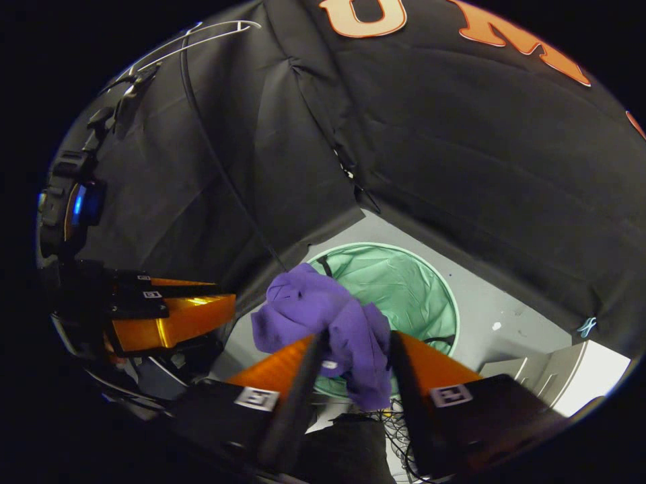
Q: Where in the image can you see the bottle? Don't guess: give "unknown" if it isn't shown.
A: unknown
